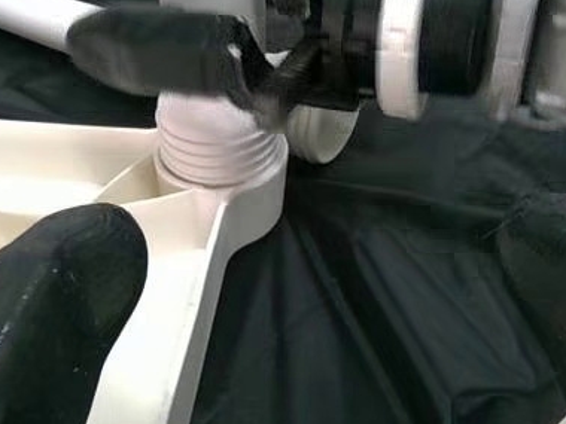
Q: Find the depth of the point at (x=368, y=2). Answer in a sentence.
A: The camera is 16 centimetres from the point at (x=368, y=2).
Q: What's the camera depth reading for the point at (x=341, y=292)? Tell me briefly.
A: 20 centimetres, roughly.
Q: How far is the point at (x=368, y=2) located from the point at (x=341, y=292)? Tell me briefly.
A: roughly 9 centimetres
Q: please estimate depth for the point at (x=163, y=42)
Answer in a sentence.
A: I'd estimate 16 centimetres.
